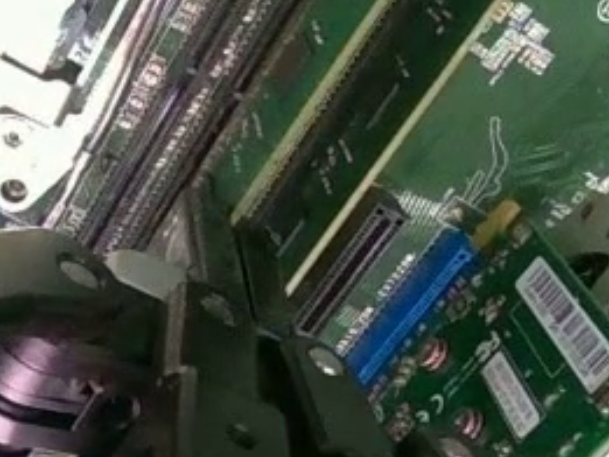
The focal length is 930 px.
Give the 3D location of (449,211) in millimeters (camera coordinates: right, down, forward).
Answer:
(29, -3, 201)

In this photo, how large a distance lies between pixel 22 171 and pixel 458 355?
93mm

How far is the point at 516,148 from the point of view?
0.197m

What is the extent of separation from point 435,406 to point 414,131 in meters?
0.054

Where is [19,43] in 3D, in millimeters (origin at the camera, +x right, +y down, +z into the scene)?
(-52, -34, 167)

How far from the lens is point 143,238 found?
0.193 m

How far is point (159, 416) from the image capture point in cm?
9.8

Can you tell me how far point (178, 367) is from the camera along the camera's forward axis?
10.7 centimetres

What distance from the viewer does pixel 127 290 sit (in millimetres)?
128

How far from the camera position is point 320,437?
4.45 inches

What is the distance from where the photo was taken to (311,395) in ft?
0.401

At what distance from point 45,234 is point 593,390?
0.086 metres

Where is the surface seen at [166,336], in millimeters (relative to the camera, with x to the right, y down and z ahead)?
(-18, 14, 117)

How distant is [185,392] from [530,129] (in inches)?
4.65

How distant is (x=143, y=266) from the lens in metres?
0.139

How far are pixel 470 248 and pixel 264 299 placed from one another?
64 mm

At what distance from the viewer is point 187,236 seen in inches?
6.20
